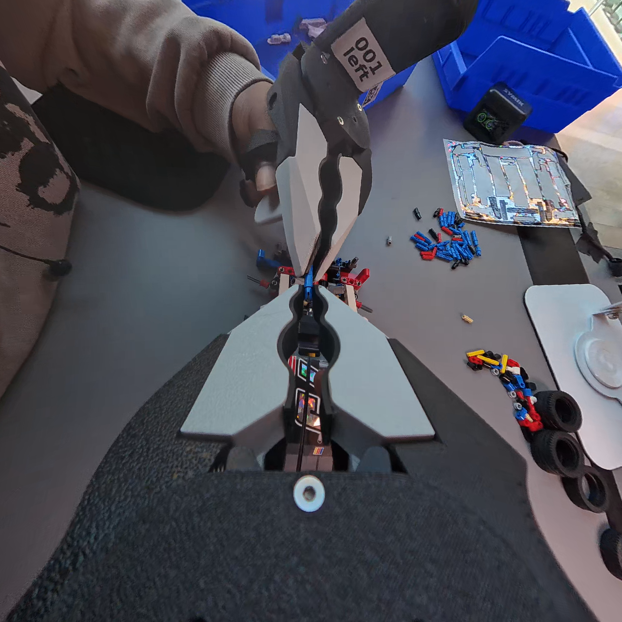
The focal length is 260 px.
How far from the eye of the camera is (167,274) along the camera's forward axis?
9.86 inches

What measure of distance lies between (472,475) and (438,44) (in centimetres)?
22.1

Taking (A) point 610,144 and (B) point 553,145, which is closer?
(B) point 553,145

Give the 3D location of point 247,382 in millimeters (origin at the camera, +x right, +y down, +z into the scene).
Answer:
(-19, 21, 77)

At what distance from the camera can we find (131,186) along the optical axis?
10.09 inches

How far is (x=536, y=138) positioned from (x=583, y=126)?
8.660ft

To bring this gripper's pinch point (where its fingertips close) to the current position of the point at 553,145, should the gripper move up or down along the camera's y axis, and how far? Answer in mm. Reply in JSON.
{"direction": "up", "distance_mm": 308}

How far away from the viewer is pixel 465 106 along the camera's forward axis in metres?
0.46

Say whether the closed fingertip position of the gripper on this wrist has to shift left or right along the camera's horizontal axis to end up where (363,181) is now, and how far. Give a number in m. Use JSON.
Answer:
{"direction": "right", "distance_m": 0.039}

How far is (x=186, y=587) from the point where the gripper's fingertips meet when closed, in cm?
12.8

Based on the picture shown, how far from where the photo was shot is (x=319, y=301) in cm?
12.3

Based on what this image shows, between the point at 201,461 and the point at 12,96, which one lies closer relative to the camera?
the point at 201,461

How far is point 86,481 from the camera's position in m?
0.19

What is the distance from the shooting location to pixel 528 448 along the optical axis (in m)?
0.28

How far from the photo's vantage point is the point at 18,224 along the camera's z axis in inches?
7.52

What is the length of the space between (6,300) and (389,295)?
33.7 centimetres

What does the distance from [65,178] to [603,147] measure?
3352mm

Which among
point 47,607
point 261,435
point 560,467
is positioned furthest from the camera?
point 560,467

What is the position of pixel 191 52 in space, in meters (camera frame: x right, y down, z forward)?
(-0.094, -0.203, 0.205)

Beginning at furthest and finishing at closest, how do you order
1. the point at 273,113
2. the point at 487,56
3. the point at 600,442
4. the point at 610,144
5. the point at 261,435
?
the point at 610,144, the point at 487,56, the point at 600,442, the point at 273,113, the point at 261,435

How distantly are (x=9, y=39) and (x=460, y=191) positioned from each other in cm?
51.0

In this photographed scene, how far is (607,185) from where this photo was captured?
189.1cm

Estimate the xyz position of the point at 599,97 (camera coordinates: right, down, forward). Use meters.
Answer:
(0.502, -0.372, 0.453)

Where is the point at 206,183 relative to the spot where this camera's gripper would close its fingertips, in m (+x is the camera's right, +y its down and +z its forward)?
(-0.113, -0.123, 0.128)

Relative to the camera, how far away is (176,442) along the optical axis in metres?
0.06

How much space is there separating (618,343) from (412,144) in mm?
406

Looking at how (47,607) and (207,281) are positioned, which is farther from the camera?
(207,281)
